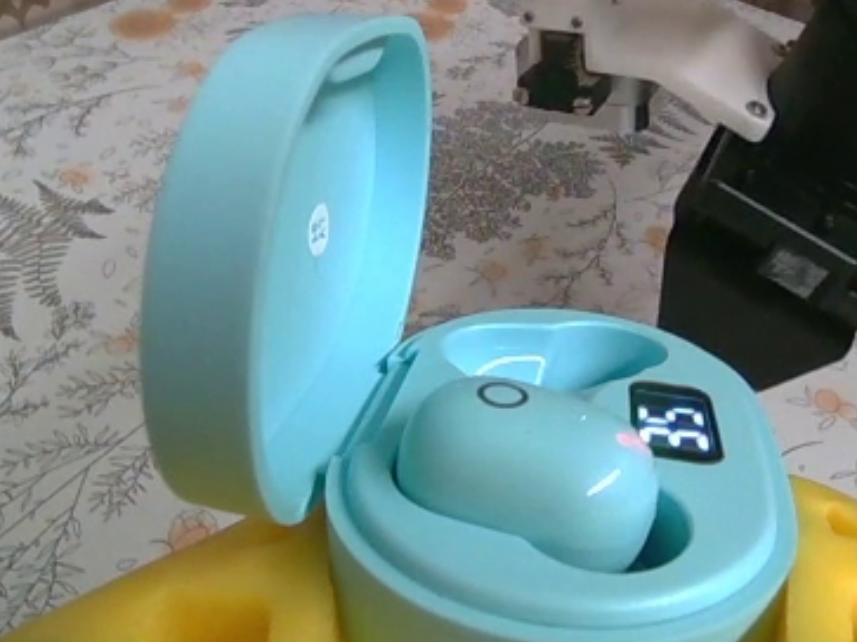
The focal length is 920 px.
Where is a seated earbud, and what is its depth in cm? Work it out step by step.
Pixel: (520, 473)
Edges: (410, 419), (653, 511)
Apparent span = sqrt((653 - 410)**2 + (511 - 419)**2) = 260 px
Actual span ~ 2.0 cm
Distance = focal length * actual span / apparent span = 920 * 2.0 / 260 = 7.1 cm
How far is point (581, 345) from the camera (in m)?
0.11
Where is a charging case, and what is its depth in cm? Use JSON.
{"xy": [567, 638], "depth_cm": 6.0}
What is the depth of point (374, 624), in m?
0.07
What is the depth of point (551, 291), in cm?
43.4
